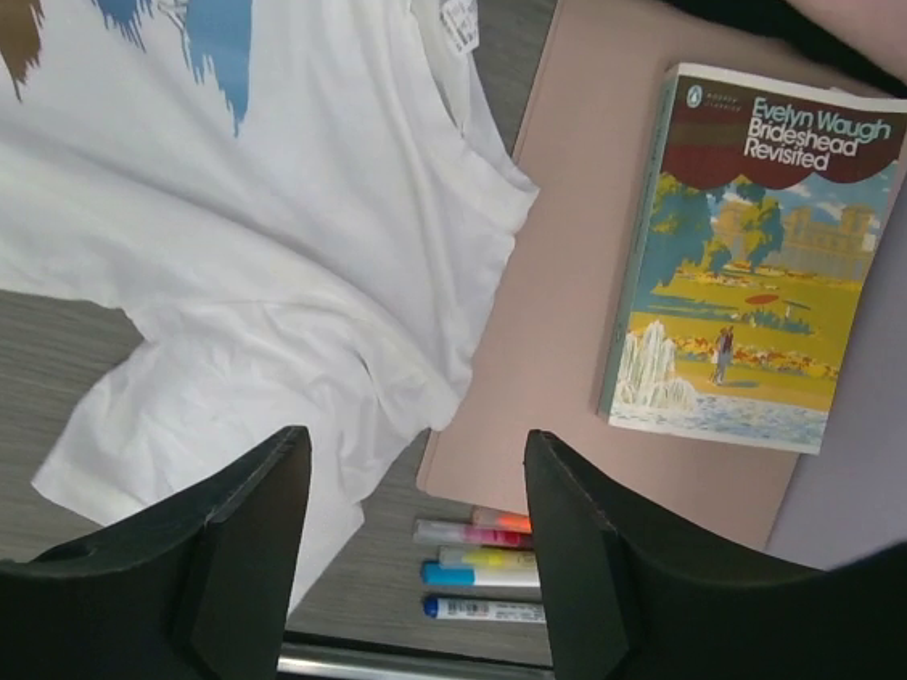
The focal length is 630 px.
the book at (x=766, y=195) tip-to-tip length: 19.6cm
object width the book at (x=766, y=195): 13.2cm
